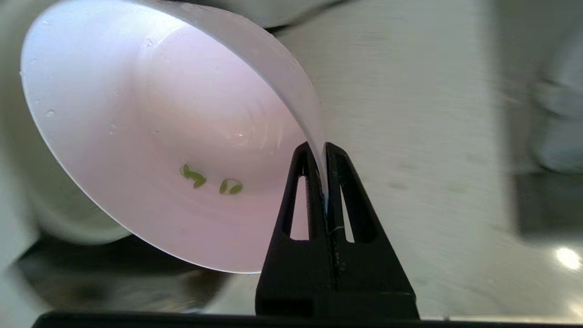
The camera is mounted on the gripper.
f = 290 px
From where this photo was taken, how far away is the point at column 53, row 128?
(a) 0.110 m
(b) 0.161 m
b
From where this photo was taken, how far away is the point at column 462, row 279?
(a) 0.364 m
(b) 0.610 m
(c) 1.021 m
a
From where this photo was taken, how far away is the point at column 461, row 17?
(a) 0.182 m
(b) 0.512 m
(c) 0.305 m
c
